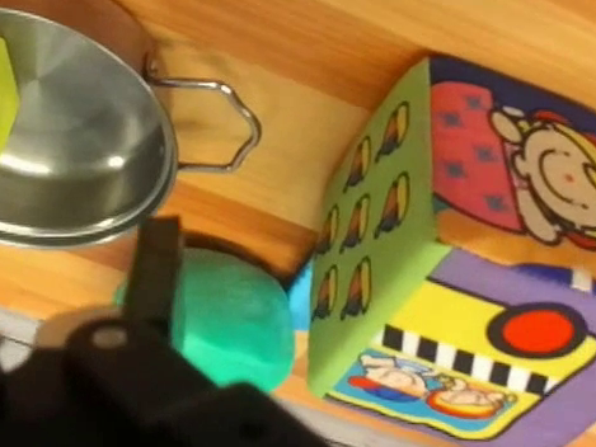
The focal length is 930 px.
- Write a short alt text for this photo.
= A metal pan, a rounded green object and a colourful toy cube on a wooden surface, with a dark gripper in the corner.
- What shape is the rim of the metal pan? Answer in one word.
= Round
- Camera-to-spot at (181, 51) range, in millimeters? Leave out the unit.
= 280
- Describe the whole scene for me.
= A shiny metal pan with a wire handle sits at the upper left on a wooden surface, with something yellow-green partly visible in it. On the right is a colourful soft-looking cube with cartoon pictures, and a rounded green object lies near the bottom. A dark, blurry gripper reaches in from the lower left.
